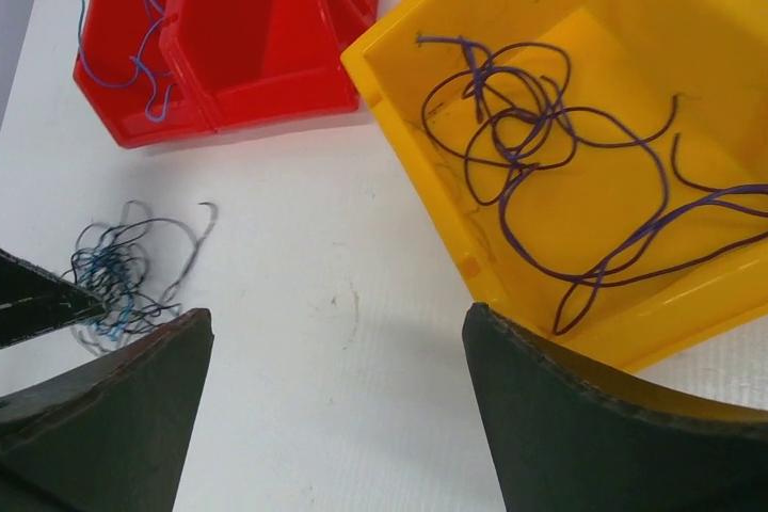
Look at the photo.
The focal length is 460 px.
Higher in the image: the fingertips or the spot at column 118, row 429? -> the fingertips
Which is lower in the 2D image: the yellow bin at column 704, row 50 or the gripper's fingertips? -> the gripper's fingertips
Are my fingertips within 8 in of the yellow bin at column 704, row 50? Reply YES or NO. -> YES
